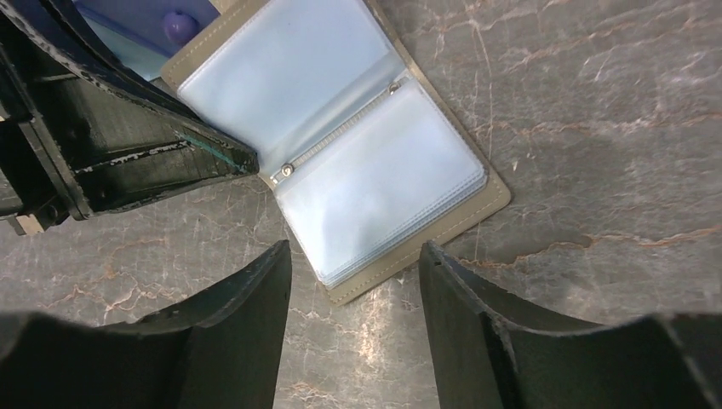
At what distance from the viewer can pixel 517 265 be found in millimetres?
159

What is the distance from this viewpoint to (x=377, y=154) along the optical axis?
183mm

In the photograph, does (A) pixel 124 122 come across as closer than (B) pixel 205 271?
Yes

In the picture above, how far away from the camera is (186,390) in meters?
0.061

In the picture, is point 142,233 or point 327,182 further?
point 142,233

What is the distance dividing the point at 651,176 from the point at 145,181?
0.730 feet

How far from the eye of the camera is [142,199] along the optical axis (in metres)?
0.179

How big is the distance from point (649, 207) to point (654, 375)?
134mm

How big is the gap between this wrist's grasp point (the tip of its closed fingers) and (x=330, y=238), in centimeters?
3.9

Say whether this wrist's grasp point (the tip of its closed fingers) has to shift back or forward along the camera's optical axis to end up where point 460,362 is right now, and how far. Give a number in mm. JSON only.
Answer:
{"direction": "back", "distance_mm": 57}

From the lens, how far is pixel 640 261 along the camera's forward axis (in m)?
0.140

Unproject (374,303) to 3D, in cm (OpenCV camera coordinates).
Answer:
(0.8, 4.9, 18.6)

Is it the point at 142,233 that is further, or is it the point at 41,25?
the point at 142,233

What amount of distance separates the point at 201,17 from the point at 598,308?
0.251 meters

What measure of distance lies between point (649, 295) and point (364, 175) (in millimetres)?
127

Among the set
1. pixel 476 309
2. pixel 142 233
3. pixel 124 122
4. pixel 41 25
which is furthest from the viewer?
pixel 142 233

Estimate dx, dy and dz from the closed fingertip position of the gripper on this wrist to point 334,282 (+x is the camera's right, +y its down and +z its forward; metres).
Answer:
(-0.011, 0.022, 0.039)

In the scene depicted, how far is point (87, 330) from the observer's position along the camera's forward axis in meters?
0.042

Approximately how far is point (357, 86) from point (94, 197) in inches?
5.28

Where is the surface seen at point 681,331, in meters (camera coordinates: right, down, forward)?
(0.030, 0.011, 0.033)

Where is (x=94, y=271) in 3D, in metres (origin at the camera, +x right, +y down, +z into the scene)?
(-0.212, 0.053, 0.292)

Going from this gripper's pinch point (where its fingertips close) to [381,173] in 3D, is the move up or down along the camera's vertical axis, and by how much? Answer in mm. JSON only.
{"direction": "up", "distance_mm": 33}

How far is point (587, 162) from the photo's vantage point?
0.151m

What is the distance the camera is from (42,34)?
0.138 meters

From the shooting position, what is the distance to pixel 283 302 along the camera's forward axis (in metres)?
0.131

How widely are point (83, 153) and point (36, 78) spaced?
0.108 feet

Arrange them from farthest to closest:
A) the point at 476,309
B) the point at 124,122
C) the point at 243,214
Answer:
the point at 243,214 → the point at 124,122 → the point at 476,309
